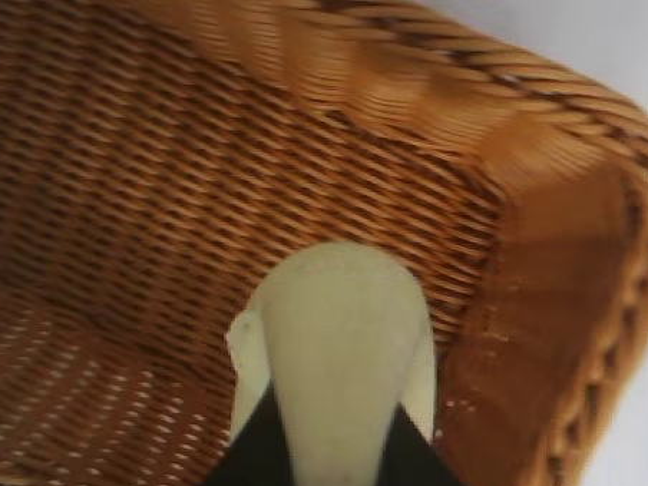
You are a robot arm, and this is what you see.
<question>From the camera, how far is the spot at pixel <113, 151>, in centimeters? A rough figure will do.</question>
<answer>about 29 centimeters</answer>
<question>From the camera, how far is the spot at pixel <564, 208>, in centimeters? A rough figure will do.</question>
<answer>about 23 centimeters</answer>
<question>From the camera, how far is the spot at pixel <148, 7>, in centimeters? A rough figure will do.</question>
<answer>about 27 centimeters</answer>
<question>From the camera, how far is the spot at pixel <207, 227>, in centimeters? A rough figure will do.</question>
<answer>about 29 centimeters</answer>
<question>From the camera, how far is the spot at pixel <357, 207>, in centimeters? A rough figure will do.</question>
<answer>about 28 centimeters</answer>
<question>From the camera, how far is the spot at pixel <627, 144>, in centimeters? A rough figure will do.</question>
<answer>about 19 centimeters</answer>
